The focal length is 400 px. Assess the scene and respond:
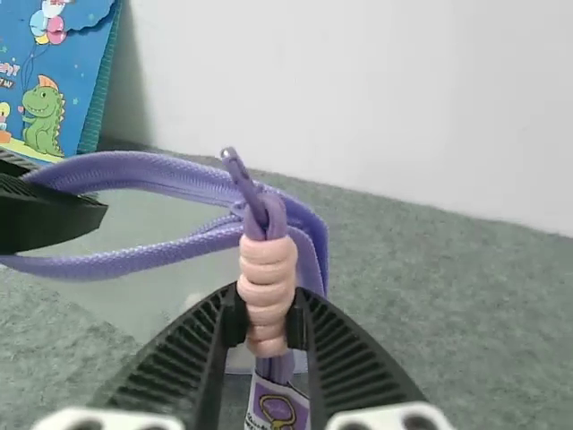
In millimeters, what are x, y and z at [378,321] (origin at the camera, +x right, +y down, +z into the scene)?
(75, 95, 366)

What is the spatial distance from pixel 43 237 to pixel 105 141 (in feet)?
1.815

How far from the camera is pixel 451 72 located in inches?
17.31

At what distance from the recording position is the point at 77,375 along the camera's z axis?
30.7 cm

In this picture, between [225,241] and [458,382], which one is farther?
[458,382]

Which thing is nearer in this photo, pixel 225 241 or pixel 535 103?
pixel 225 241

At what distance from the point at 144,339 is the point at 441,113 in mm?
389

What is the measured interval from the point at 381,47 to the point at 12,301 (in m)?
0.450

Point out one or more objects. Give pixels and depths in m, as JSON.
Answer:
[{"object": "pouch", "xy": [54, 72], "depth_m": 0.540}, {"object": "white wall", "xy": [376, 89], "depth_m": 0.478}]

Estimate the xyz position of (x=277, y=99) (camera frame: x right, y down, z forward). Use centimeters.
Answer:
(-2.5, -15.2, 53.0)

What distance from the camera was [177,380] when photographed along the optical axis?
0.279 ft

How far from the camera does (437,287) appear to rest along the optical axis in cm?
40.5

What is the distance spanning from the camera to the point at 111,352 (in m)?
0.325

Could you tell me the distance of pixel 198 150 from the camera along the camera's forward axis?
617 millimetres

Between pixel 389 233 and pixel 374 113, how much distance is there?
0.148m

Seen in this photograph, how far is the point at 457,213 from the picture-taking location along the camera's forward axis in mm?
514

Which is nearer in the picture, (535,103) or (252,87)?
(535,103)

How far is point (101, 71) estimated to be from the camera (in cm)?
53.0
